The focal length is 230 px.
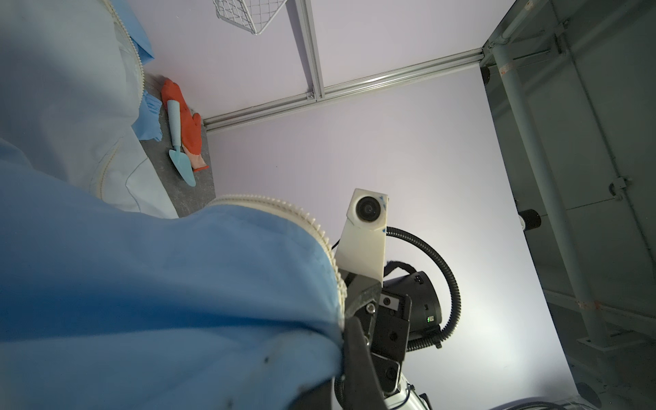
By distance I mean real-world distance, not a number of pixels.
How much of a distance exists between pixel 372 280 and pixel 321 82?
2.146 ft

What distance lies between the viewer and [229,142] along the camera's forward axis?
77.9 cm

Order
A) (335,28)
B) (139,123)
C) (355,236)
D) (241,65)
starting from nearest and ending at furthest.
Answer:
(355,236), (139,123), (335,28), (241,65)

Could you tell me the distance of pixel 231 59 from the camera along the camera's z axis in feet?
1.879

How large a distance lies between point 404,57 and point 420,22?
10.8cm

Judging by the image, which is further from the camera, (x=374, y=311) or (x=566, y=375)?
(x=566, y=375)

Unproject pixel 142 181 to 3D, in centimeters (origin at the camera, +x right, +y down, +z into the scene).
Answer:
(-33.1, -3.3, 40.1)

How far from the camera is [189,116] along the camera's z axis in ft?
1.990

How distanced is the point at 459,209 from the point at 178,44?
0.853 meters

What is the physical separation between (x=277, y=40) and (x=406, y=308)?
0.610 meters

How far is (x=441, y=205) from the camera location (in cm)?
73.9

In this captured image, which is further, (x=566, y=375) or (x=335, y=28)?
(x=566, y=375)

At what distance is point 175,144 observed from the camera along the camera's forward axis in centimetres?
55.0

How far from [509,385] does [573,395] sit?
171 mm

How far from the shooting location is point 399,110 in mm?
763

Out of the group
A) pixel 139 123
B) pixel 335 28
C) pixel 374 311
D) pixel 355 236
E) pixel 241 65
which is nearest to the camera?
pixel 374 311

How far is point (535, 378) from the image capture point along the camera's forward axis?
2.231 ft

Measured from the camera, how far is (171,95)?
56.2cm

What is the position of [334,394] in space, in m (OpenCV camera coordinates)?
(0.001, 0.054, 0.069)

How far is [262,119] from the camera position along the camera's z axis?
0.780 m

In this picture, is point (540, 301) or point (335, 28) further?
point (540, 301)

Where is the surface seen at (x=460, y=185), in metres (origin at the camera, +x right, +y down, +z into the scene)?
(0.414, -0.050, 0.741)

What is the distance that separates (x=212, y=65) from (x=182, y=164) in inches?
9.63
